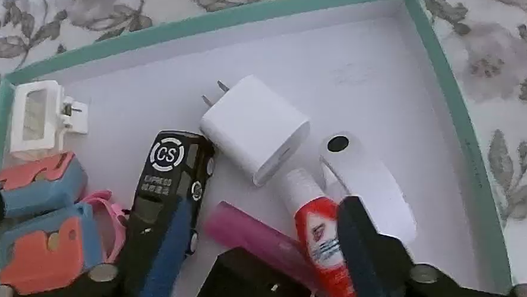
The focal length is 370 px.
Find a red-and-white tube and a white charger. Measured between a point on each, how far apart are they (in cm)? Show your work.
Red-and-white tube: pixel (322, 235), depth ≈ 15.2 cm
White charger: pixel (256, 128), depth ≈ 18.0 cm
Offset in the image plane ≈ 5.4 cm
Depth offset = 18.0 − 15.2 = 2.8 cm
Total distance = √(offset in the image plane² + depth offset²) = √(5.4² + 2.8²) = 6.1 cm
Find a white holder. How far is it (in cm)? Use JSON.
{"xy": [37, 116], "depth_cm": 20.7}
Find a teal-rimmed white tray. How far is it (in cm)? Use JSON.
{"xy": [444, 69], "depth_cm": 18.2}
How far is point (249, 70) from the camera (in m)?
0.226
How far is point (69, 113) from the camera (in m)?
0.213
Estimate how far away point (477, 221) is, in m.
0.160
